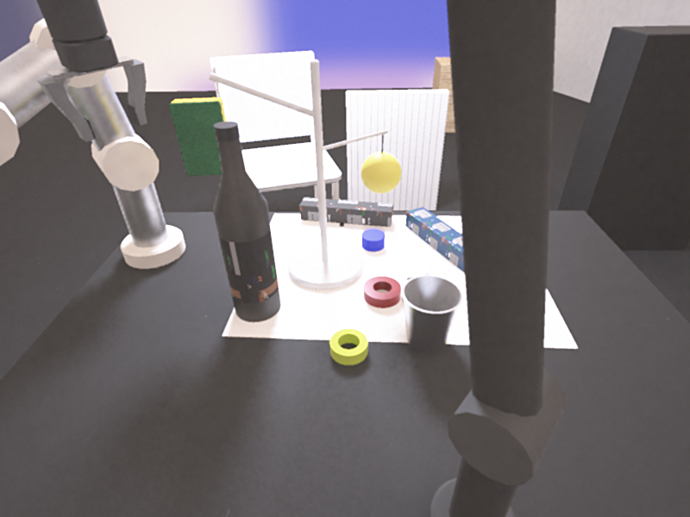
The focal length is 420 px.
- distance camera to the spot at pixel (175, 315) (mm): 683
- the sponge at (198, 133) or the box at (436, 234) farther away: box
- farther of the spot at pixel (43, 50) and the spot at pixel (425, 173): spot at pixel (425, 173)
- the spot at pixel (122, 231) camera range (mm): 2245
